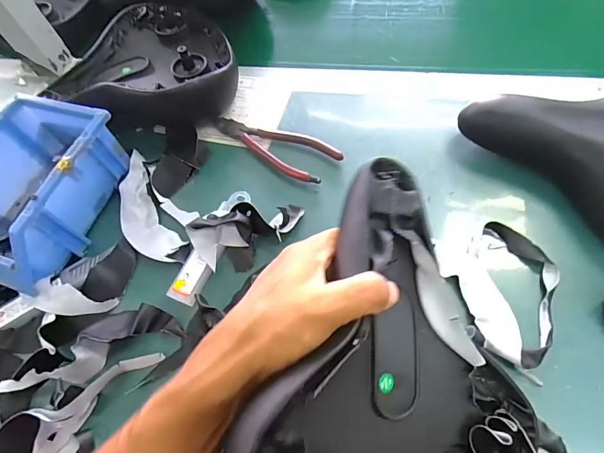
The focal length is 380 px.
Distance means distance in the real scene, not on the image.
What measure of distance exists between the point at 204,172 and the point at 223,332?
25.5 centimetres

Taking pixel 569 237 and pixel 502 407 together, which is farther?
pixel 569 237

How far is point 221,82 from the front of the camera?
1.394ft

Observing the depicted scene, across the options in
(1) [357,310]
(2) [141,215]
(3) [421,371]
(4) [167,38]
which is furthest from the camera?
(4) [167,38]

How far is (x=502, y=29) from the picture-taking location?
1.054 meters

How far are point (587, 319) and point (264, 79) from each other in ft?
1.427

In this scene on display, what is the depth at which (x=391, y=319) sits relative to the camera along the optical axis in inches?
8.87

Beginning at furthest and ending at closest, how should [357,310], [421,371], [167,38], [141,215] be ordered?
[167,38]
[141,215]
[421,371]
[357,310]

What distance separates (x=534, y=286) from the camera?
0.321 m

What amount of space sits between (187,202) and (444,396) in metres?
0.304

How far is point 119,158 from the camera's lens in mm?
409

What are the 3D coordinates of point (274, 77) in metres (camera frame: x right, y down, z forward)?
(-0.036, -0.194, 0.492)

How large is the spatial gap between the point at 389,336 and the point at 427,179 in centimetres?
21.0

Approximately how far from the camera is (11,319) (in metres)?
0.355

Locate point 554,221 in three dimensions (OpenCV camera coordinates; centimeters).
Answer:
(23.3, -0.4, 33.9)

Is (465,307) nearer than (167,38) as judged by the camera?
Yes

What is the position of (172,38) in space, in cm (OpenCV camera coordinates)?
(-16.5, -24.1, 48.4)

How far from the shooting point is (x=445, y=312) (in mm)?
225

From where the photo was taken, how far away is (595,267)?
32.3cm

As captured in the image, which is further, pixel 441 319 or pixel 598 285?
pixel 598 285

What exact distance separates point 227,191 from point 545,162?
0.318 metres

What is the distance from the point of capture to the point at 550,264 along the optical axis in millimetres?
321

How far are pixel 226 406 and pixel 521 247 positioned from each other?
0.285m
